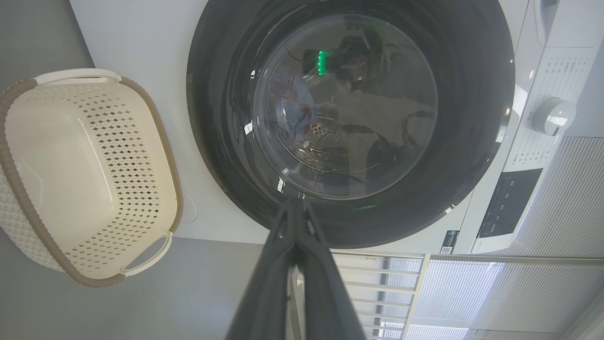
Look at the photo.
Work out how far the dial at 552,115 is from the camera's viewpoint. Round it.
30 centimeters, roughly.
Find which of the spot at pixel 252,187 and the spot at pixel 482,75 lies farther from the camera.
The spot at pixel 252,187 is further.
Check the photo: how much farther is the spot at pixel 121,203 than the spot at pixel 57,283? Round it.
Approximately 11 centimeters.
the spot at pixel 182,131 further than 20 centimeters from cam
Yep
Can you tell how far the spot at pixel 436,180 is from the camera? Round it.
35 centimeters or so.
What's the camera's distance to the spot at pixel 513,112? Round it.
It's roughly 32 centimeters from the lens.
